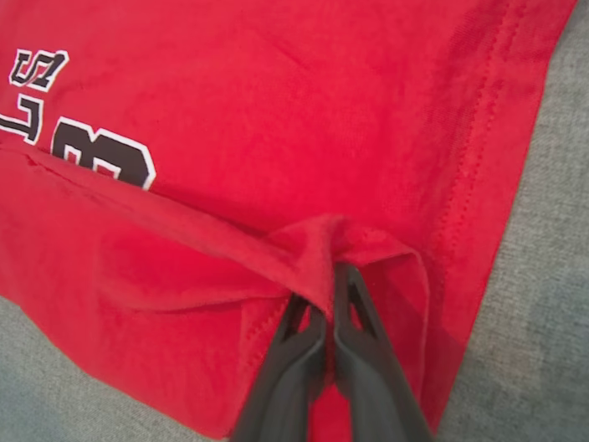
depth of the point at [396, 48]

about 14.0 cm

Find out if the point at [285, 112] is farther than 30 cm from the camera
(Y/N)

N

How far would I have to move to get from the point at [293, 106] to the point at [285, 112] in a straight line?

about 0.4 cm

Tell me if the point at [422, 316] is farther away than the point at [145, 89]. (Y/N)

N

what's the real distance the point at [145, 89] to the point at [113, 146]

about 3.0 cm

